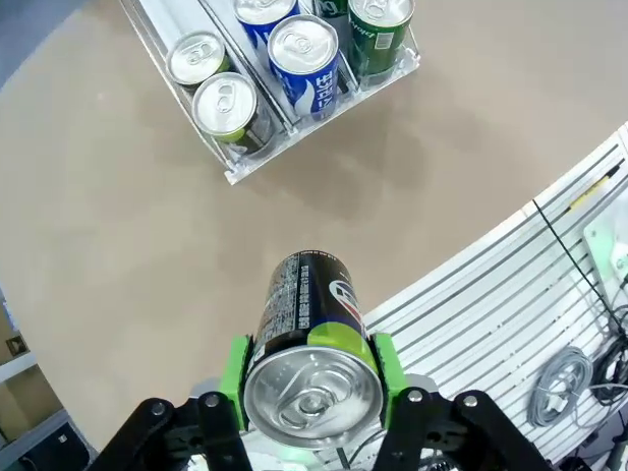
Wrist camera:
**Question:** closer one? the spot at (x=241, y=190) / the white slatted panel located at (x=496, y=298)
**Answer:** Of the spot at (x=241, y=190) and the white slatted panel located at (x=496, y=298), nearest the camera position is the spot at (x=241, y=190).

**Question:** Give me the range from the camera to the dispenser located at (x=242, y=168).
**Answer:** The range from the camera to the dispenser located at (x=242, y=168) is 383 millimeters.

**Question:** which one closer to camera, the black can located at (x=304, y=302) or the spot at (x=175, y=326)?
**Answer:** Looking at the black can located at (x=304, y=302) and the spot at (x=175, y=326), the camera sits closer to the black can located at (x=304, y=302).

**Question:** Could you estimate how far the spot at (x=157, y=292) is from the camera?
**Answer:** The z-distance from the camera to the spot at (x=157, y=292) is 406 millimeters.

